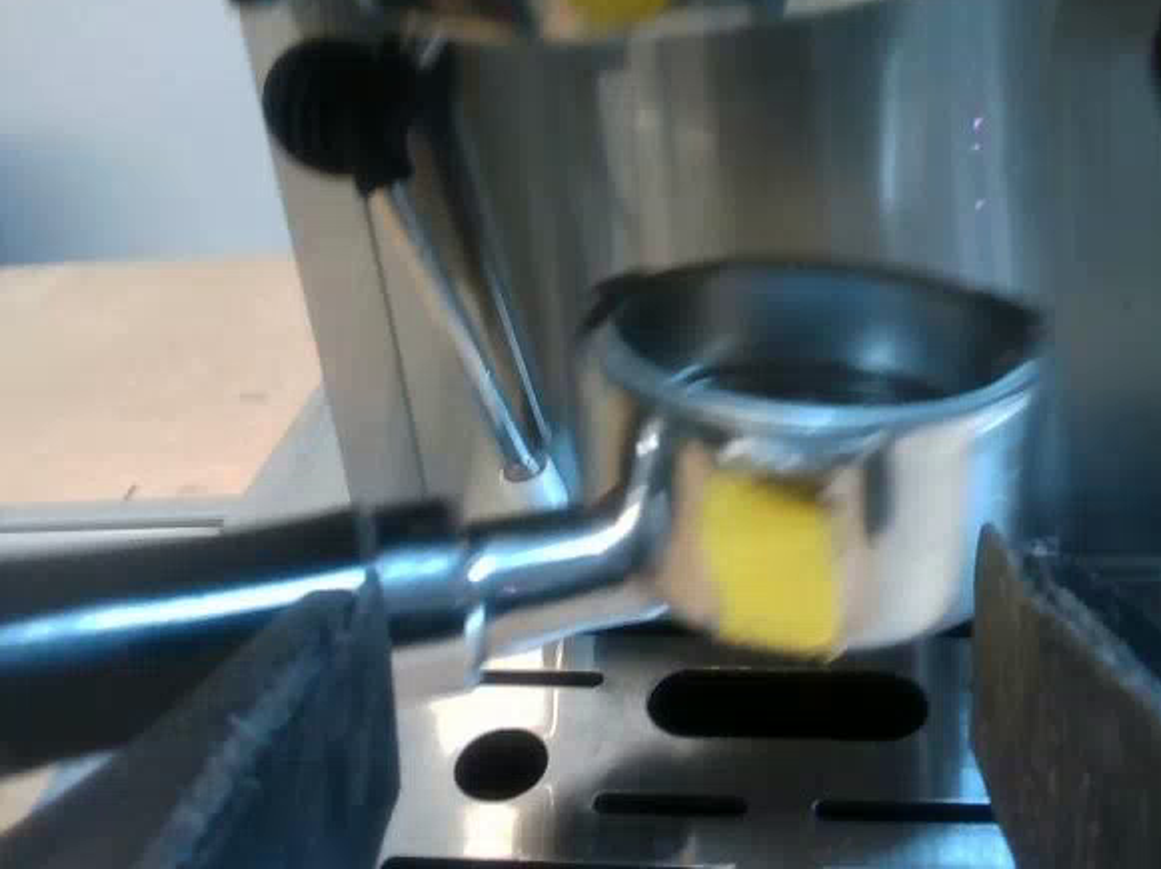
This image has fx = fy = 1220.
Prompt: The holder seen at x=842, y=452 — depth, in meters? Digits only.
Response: 0.142

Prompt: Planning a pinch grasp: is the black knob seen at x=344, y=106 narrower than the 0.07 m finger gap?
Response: Yes

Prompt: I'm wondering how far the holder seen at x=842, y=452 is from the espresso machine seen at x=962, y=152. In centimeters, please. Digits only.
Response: 11.5

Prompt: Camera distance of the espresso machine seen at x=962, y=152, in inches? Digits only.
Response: 9.3

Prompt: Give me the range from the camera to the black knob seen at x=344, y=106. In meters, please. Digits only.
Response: 0.226

